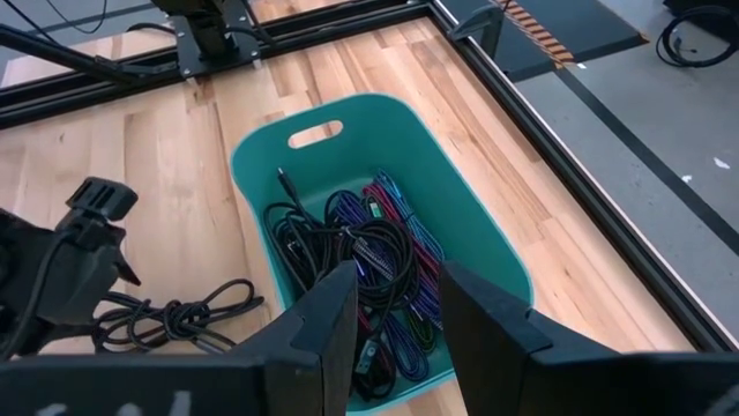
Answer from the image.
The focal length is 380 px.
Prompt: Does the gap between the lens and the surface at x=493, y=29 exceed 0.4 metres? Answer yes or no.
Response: Yes.

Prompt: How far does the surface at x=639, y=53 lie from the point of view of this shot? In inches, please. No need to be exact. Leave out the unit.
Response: 72

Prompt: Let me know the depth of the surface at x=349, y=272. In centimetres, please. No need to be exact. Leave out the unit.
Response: 10

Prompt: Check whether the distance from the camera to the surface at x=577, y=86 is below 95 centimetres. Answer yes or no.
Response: No.

